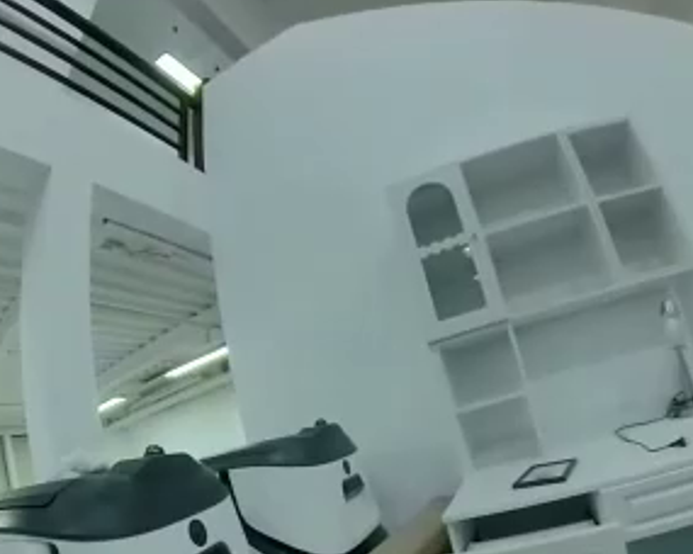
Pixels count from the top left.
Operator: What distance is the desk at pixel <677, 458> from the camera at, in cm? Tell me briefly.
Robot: The camera sees the desk at pixel <677, 458> at a depth of 55.8 centimetres.
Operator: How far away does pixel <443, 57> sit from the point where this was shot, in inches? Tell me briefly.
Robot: From the viewpoint of this photo, pixel <443, 57> is 76.6 inches away.
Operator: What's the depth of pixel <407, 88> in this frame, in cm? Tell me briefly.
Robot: The estimated depth of pixel <407, 88> from the camera is 197.3 centimetres.
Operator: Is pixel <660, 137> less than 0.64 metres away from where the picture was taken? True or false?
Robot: false
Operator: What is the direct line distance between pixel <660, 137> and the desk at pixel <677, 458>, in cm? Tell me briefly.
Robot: Going straight from pixel <660, 137> to the desk at pixel <677, 458> covers 143.4 centimetres.
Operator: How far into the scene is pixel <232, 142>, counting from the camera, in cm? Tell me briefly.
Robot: The depth of pixel <232, 142> is 255.4 centimetres.
